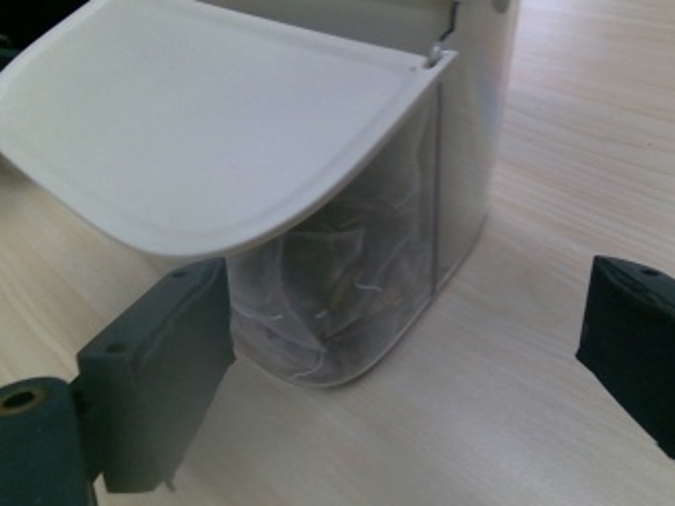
**Question:** Estimate how far from the lens the point at (541, 378) is. Measure in mm.
**Answer:** 185

**Question:** For this photo, is the point at (13, 355) or the white container at pixel (342, 211) closer to the camera?
**Answer:** white container at pixel (342, 211)

**Question:** From the white container at pixel (342, 211), how far is the point at (298, 481) in mm?
**Answer:** 111

**Question:** Judging from the image, how far is the point at (138, 344) from the point at (541, 378) in mm?
**Answer:** 167

**Question:** What is the true 3D distance from the point at (249, 306) to the point at (663, 135) in mm?
**Answer:** 263

